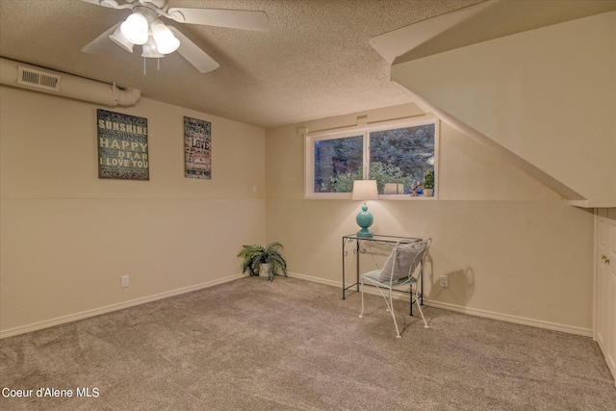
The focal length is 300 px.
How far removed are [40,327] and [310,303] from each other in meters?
2.53

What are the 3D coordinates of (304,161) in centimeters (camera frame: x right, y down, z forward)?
(-5, -66, 442)

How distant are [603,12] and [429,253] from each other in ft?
7.61

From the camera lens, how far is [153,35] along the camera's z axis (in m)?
1.69

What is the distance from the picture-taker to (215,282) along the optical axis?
13.5 ft

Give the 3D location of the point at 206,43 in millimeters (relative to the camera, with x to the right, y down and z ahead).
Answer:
(-746, -1189, 2174)

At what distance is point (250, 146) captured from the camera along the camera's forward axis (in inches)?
184

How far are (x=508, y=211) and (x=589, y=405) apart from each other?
1.63 metres

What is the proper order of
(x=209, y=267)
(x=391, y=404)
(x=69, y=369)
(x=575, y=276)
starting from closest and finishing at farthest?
(x=391, y=404) < (x=69, y=369) < (x=575, y=276) < (x=209, y=267)

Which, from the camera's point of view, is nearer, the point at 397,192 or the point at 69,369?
the point at 69,369

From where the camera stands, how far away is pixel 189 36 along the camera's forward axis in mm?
2055

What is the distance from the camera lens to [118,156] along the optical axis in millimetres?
3189

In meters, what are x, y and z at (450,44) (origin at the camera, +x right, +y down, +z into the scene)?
(1.02, -1.15, 2.12)

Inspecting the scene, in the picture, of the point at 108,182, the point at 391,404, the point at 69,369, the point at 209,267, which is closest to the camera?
the point at 391,404

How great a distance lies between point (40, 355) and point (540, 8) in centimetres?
409

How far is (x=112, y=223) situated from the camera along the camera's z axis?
10.2ft

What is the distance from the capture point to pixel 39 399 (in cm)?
175

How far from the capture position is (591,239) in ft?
8.32

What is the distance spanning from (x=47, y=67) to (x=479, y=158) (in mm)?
4139

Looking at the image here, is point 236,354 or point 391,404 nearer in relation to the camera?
point 391,404

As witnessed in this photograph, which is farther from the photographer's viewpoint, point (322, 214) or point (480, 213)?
point (322, 214)

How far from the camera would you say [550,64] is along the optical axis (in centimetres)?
183

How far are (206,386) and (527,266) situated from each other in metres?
2.91
